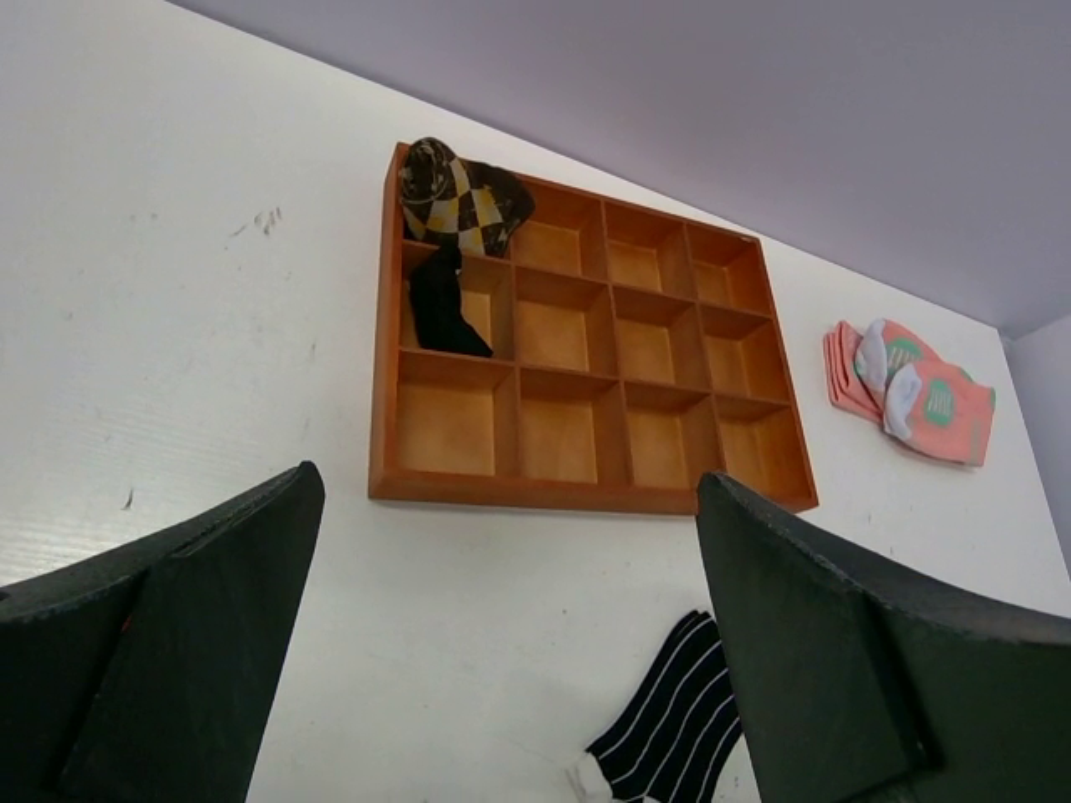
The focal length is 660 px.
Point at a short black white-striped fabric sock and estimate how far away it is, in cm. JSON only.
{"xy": [663, 753], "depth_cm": 43.0}
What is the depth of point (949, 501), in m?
0.662
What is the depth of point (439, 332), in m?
0.461
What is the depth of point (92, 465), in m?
0.368
